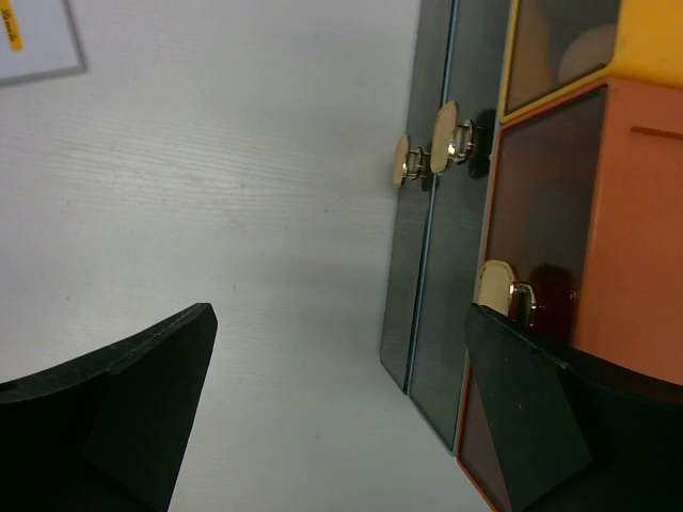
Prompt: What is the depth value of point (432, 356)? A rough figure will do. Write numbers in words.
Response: Ten inches

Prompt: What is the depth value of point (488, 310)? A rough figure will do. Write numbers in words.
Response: Five inches

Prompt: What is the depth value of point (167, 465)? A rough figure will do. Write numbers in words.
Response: Four inches

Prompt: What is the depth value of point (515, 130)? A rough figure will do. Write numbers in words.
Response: Seven inches

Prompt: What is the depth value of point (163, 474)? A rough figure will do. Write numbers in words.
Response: Four inches

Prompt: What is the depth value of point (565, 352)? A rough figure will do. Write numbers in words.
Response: Four inches

